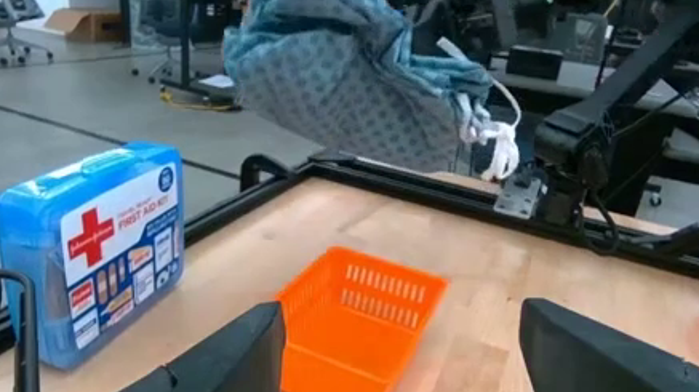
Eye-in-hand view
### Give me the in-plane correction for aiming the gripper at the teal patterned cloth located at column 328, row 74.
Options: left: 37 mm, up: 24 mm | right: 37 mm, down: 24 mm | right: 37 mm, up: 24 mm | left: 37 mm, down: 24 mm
left: 37 mm, up: 24 mm

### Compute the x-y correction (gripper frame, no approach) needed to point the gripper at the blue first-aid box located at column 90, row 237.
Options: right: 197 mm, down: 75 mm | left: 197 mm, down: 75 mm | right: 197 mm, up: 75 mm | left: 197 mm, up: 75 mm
left: 197 mm, down: 75 mm

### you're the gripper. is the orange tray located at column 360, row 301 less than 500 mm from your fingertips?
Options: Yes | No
Yes

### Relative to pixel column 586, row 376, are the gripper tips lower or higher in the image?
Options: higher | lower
higher

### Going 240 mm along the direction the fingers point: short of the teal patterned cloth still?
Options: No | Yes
Yes

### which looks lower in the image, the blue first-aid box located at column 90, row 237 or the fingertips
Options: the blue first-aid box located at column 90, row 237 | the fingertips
the fingertips

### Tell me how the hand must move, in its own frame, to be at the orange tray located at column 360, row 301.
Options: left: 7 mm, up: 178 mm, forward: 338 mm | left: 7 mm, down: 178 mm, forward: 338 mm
left: 7 mm, down: 178 mm, forward: 338 mm

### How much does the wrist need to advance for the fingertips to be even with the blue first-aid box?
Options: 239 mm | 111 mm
239 mm

